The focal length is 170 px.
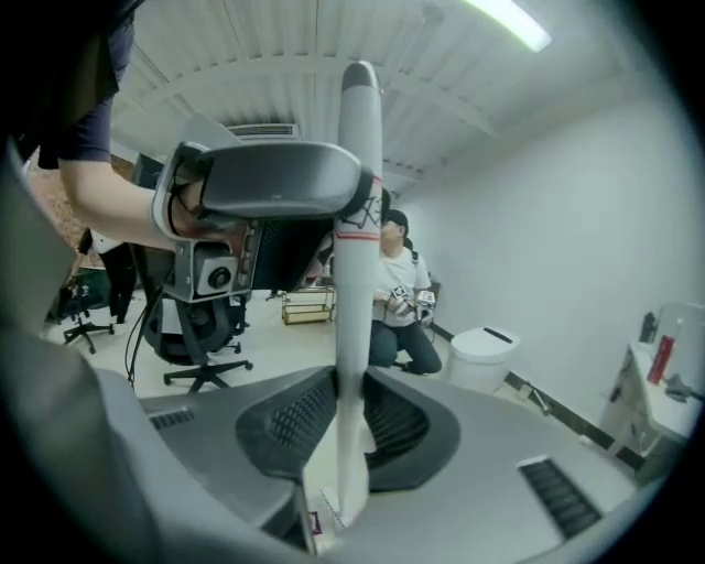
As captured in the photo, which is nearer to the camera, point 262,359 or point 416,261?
point 416,261

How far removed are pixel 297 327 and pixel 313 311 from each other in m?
0.419

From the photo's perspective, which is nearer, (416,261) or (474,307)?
(416,261)

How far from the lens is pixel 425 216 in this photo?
2.934 meters

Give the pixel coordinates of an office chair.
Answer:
(187, 331)

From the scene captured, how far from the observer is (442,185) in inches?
96.39

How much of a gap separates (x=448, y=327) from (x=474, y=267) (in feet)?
3.051

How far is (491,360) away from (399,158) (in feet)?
11.295

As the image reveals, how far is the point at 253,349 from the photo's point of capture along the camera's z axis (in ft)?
4.695

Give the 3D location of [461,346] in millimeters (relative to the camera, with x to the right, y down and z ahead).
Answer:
(813, 506, 1063)

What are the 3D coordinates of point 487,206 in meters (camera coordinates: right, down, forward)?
(1.655, -0.891, 1.604)

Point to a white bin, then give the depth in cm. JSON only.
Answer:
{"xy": [485, 354], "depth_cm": 92.9}

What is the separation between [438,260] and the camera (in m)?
2.529

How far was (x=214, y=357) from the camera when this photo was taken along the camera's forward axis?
1.149 metres

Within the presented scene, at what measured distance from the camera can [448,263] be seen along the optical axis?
7.514ft

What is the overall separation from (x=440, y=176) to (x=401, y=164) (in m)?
0.881

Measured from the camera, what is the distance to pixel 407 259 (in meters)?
1.058

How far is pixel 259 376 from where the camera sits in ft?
3.643

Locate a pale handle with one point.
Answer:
[356,318]

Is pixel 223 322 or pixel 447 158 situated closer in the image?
pixel 223 322
